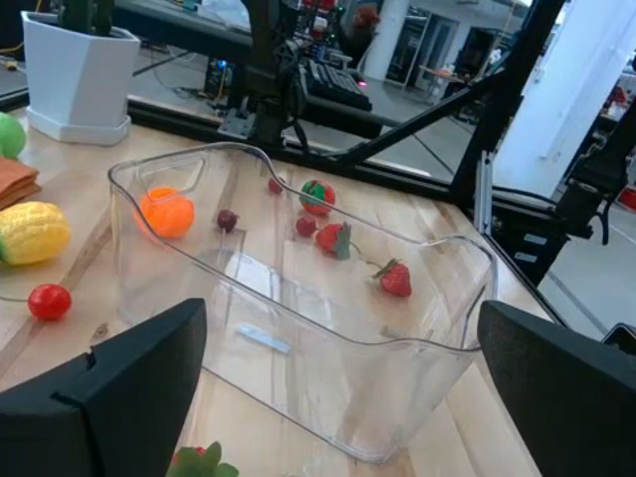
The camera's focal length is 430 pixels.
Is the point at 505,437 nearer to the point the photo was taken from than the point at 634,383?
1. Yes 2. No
2
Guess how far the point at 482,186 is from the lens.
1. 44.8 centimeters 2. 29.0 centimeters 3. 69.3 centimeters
3
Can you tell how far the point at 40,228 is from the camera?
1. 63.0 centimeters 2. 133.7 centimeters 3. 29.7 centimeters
3
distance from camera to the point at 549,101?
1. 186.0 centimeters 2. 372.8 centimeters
2
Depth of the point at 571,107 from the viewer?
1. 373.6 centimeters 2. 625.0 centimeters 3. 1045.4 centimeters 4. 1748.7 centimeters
1
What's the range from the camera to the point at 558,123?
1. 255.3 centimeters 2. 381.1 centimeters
2
